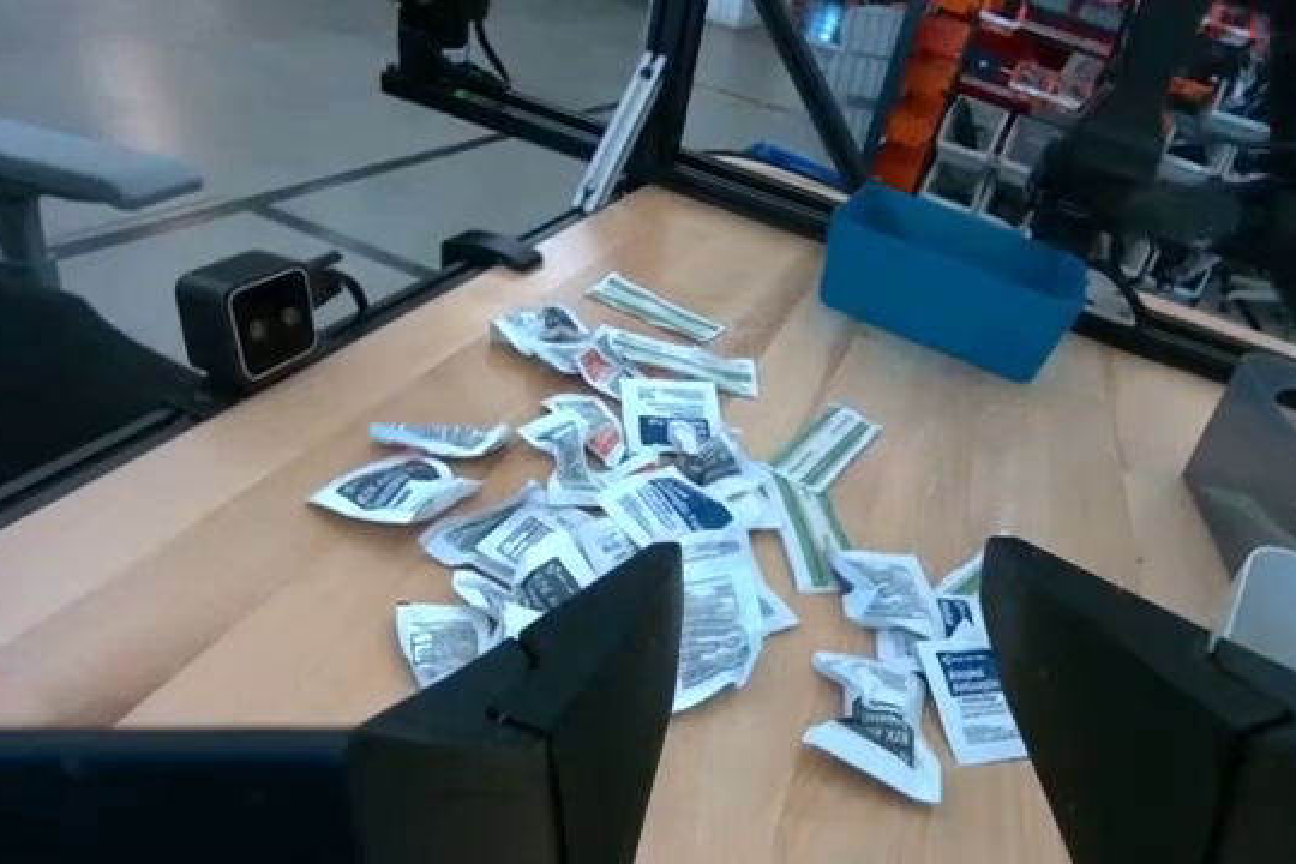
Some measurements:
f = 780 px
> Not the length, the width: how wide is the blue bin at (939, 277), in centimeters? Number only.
17.5
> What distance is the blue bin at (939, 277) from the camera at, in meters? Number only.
0.538
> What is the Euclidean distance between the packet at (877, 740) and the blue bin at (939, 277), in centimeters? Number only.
35.1
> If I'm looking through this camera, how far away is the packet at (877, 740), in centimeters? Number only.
27.6
